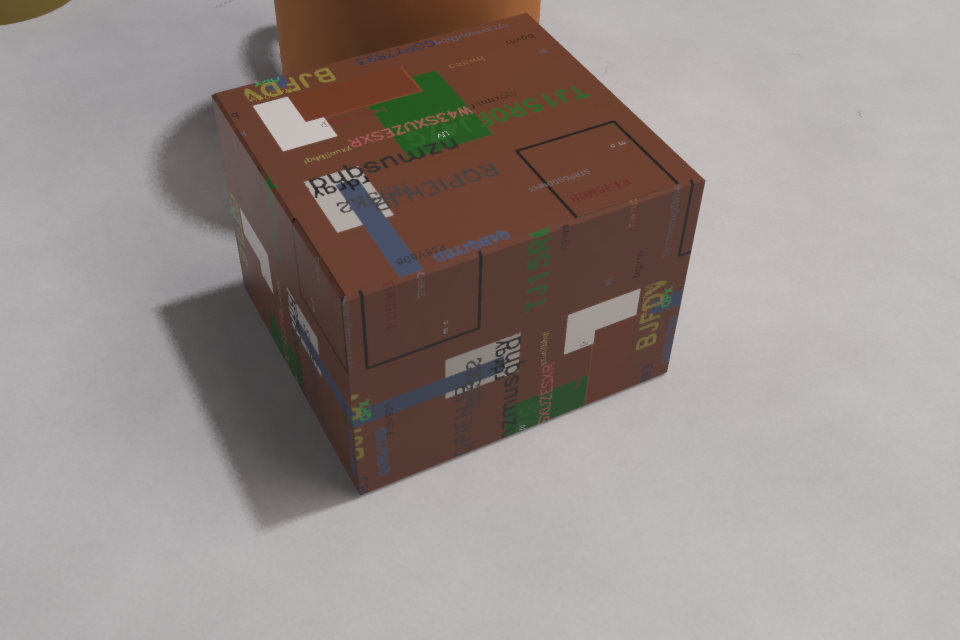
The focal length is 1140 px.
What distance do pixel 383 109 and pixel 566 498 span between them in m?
0.10

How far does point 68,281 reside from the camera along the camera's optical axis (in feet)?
0.98

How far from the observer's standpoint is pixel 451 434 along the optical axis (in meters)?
0.25

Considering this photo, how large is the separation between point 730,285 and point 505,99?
8.7cm

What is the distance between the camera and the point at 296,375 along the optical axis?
0.27 metres

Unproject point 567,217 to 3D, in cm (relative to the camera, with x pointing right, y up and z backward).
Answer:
(1.7, 2.0, -22.7)

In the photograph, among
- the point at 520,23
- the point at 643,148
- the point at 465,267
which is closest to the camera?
the point at 465,267

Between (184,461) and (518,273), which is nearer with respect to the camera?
(518,273)

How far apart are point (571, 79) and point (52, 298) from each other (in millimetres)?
145

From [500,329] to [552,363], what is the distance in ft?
0.07

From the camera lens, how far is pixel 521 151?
0.24 metres

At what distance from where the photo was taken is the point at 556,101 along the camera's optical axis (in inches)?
10.07

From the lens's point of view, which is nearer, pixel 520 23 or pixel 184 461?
pixel 184 461

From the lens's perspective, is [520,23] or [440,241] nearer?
[440,241]

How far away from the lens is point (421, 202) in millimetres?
230

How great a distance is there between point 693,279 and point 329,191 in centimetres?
11.5

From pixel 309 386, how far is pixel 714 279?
0.11 metres

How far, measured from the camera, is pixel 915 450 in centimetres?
26.5

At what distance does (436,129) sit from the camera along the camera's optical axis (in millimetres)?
247

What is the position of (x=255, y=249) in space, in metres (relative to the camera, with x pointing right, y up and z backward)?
(-0.053, 0.017, -0.268)

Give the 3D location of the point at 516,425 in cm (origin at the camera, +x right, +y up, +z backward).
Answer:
(0.8, -2.4, -26.3)

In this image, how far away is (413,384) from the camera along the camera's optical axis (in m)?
0.23

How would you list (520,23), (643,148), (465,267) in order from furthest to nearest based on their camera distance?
1. (520,23)
2. (643,148)
3. (465,267)
